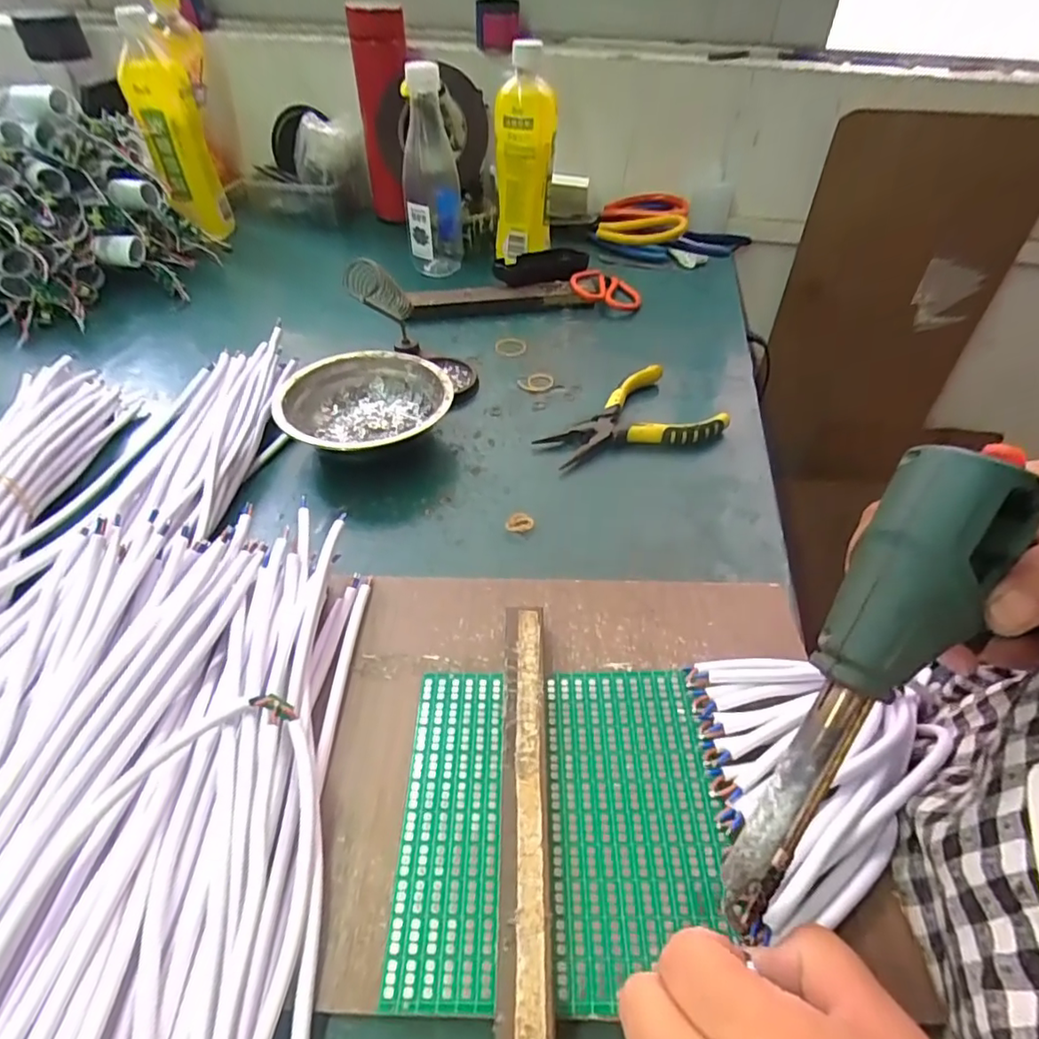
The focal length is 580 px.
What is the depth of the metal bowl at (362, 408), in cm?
45.1
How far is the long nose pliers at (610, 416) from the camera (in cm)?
46.4
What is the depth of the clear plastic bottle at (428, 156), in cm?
62.1
